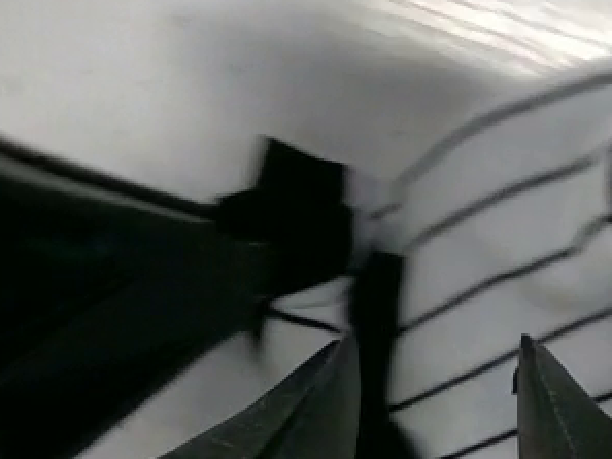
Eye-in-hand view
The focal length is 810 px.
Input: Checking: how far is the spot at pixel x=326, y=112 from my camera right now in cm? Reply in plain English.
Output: From the viewpoint of this photo, the spot at pixel x=326, y=112 is 22.0cm away.
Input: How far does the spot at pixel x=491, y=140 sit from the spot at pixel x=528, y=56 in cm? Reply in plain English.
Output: A string stretched from the spot at pixel x=528, y=56 to the spot at pixel x=491, y=140 would measure 2.1cm.
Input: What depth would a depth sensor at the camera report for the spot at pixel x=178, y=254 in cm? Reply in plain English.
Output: The distance from the camera to the spot at pixel x=178, y=254 is 18.6cm.
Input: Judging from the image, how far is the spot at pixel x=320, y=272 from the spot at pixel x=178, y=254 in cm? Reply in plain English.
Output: The Euclidean distance from the spot at pixel x=320, y=272 to the spot at pixel x=178, y=254 measures 3.6cm.
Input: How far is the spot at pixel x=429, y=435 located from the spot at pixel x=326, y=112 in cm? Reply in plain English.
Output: The distance separating the spot at pixel x=429, y=435 and the spot at pixel x=326, y=112 is roughly 8.9cm.
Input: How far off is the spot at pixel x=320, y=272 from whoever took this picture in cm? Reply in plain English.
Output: From the viewpoint of this photo, the spot at pixel x=320, y=272 is 20.3cm away.
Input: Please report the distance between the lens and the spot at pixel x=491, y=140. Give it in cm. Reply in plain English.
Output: In camera coordinates, the spot at pixel x=491, y=140 has a depth of 19.0cm.
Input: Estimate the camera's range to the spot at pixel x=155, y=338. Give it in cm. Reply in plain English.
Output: From the viewpoint of this photo, the spot at pixel x=155, y=338 is 18.8cm away.
